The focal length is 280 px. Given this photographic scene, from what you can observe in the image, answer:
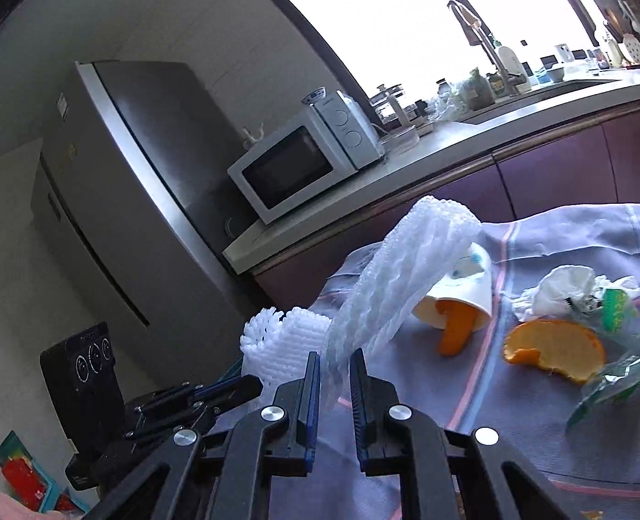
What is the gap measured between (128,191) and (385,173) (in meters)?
0.700

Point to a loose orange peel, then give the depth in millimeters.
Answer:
(556,347), 137 millimeters

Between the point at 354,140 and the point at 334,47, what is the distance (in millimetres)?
663

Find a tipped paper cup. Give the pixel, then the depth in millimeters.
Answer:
(464, 294), 213 millimeters

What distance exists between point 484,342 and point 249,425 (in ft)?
0.691

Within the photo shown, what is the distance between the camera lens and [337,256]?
0.711m

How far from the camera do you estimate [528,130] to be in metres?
0.437

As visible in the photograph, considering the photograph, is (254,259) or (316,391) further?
(254,259)

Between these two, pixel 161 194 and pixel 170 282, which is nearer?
pixel 161 194

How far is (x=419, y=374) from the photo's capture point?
218 mm

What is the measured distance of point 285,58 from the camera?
96.9cm

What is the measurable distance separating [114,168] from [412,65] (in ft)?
3.840

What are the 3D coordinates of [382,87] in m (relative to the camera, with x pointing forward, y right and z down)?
(0.908, 0.224, -0.659)

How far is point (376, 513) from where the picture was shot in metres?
0.127

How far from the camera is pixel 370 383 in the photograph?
0.087 metres

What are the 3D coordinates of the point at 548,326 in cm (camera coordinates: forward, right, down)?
(14.7, 16.1, 4.2)

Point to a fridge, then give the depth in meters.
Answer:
(115, 192), 0.682 meters

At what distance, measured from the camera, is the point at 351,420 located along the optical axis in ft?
0.707

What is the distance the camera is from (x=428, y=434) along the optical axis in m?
0.058

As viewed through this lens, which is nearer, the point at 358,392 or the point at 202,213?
the point at 358,392
